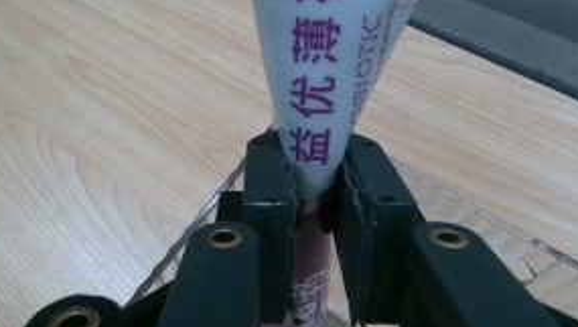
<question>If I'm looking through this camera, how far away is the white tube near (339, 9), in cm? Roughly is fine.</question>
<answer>~7 cm</answer>
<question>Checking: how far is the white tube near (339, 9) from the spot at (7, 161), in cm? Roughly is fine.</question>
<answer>~25 cm</answer>
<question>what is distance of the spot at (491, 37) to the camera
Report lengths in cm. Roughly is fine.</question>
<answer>~132 cm</answer>
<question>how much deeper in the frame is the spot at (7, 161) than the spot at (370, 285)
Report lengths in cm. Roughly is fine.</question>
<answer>~16 cm</answer>
